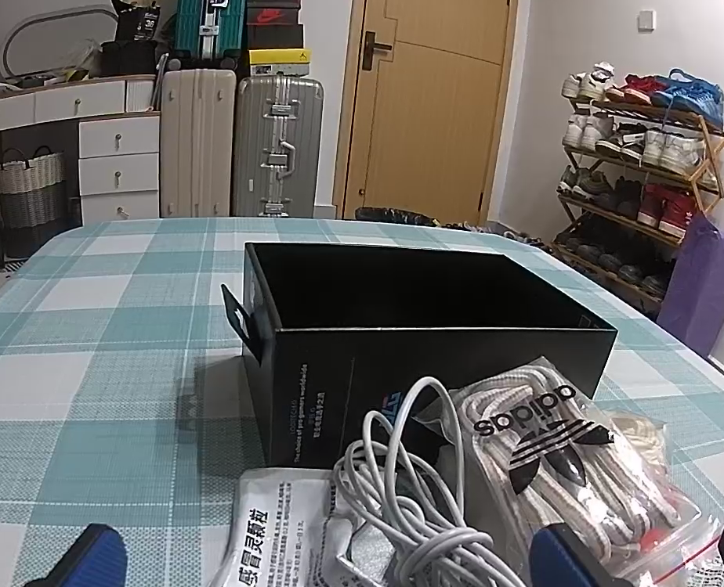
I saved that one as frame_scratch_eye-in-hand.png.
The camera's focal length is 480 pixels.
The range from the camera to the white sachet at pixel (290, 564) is 149mm.
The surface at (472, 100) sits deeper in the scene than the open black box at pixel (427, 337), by 2318mm.
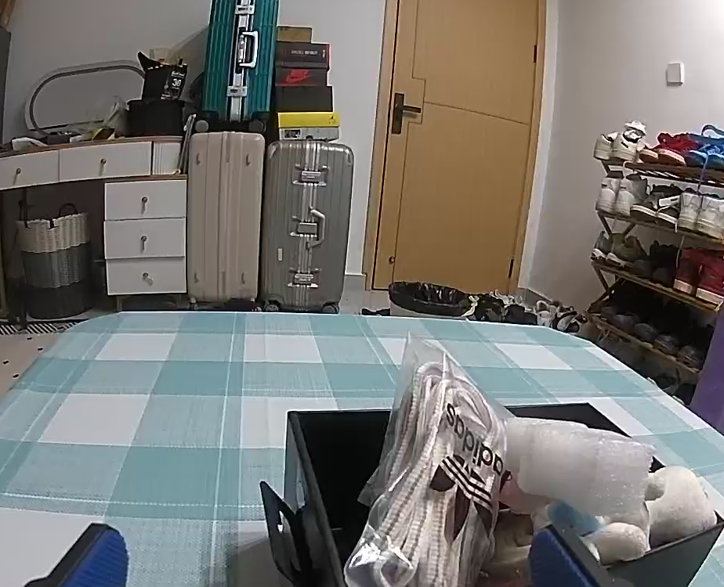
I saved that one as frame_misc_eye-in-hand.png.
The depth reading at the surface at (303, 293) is 2005mm.
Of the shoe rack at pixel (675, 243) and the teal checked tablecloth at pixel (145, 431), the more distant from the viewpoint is the shoe rack.
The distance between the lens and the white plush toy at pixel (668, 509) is 153mm.
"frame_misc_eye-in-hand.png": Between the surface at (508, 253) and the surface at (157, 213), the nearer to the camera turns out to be the surface at (157, 213).
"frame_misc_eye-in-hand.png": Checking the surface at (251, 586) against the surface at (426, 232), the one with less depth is the surface at (251, 586).
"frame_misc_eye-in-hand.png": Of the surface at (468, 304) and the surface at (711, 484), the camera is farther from the surface at (468, 304).
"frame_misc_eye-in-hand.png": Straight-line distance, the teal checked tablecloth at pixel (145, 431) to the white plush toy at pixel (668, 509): 321mm.
